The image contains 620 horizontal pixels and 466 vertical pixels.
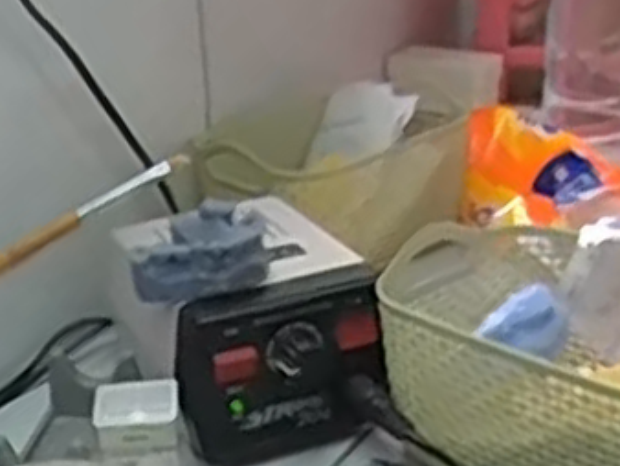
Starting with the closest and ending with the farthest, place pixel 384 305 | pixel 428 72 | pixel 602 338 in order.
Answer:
pixel 384 305 → pixel 602 338 → pixel 428 72

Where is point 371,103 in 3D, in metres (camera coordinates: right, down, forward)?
(0.039, -0.082, 0.784)

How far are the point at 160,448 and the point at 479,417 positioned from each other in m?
0.132

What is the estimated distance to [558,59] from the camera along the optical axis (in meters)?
0.798

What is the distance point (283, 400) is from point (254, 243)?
73 mm

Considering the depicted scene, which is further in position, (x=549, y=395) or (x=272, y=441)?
(x=272, y=441)

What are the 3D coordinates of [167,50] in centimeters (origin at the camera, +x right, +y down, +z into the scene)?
(-8.7, -11.1, 74.7)

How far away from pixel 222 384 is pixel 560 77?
1.204ft

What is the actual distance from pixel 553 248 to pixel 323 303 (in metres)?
0.126

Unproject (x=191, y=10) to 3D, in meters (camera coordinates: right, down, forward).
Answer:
(-0.071, -0.133, 0.737)

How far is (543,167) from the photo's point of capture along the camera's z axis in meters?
0.759

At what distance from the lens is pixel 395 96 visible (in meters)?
0.768

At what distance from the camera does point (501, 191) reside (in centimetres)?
78.0

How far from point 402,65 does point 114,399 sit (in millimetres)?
510

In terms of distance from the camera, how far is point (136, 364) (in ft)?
1.903

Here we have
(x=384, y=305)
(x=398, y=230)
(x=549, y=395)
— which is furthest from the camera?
(x=398, y=230)

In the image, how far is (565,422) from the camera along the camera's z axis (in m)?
0.471

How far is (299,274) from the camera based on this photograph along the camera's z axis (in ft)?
1.856

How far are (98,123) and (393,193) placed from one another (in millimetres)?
193

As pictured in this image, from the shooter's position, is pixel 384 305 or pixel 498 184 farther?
pixel 498 184

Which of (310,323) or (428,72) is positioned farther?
(428,72)

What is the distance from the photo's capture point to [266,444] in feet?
1.810

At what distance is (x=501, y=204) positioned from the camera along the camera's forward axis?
0.779 metres
